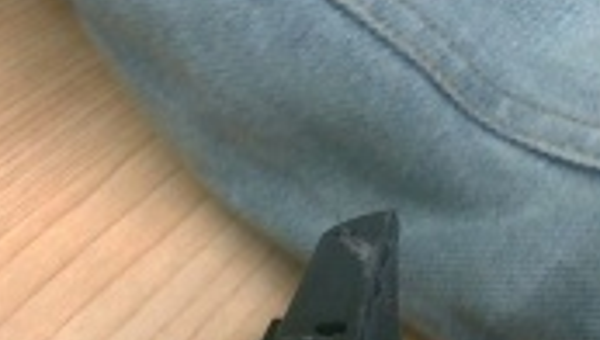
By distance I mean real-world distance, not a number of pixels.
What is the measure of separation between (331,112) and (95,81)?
0.063 m

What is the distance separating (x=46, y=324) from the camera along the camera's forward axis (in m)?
0.151

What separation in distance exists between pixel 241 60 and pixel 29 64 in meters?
0.060

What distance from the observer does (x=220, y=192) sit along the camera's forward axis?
158mm

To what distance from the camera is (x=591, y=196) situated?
4.63 inches

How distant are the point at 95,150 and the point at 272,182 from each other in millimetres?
43

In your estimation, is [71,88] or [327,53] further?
[71,88]

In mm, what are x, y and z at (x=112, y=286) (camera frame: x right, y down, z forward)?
(-36, 23, 154)

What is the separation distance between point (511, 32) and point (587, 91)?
0.063 ft

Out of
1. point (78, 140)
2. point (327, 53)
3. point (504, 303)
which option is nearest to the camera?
point (504, 303)

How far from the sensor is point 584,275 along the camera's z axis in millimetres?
112

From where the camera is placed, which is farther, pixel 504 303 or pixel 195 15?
pixel 195 15

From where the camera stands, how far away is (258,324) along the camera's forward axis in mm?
147

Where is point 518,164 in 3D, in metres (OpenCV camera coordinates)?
(0.038, -0.001, 0.127)

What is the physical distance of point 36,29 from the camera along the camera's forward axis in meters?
0.190

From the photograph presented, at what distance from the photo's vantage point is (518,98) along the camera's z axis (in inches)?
5.48

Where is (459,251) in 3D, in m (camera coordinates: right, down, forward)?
(0.027, 0.014, 0.126)

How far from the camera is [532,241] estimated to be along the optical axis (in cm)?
11.8

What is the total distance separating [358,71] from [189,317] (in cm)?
5.7

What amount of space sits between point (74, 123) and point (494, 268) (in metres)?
0.100

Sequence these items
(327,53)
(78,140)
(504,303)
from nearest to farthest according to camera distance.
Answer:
(504,303) → (327,53) → (78,140)

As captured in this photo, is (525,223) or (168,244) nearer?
(525,223)

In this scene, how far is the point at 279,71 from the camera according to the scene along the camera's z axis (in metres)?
0.147
